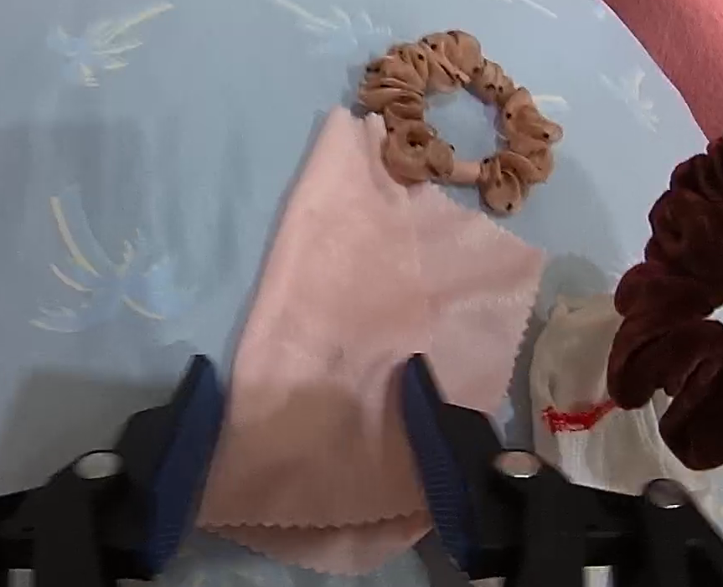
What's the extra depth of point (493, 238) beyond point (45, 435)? 5.6 centimeters
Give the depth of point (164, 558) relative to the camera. 6.8 centimeters
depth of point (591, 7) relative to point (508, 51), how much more 5.4 centimeters
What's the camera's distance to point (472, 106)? 18.7 centimeters
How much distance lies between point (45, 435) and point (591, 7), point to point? 35.1 centimeters
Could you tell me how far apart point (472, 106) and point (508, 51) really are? 5.5 centimeters
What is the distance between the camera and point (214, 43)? 16.7 centimeters
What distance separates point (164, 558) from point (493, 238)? 13.2 centimeters
